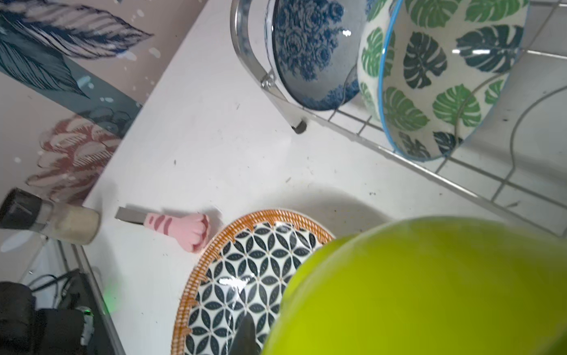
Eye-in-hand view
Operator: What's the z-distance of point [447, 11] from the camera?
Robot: 19.2 cm
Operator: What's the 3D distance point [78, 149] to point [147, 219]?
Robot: 33.6 cm
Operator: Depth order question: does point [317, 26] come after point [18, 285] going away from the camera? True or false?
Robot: false
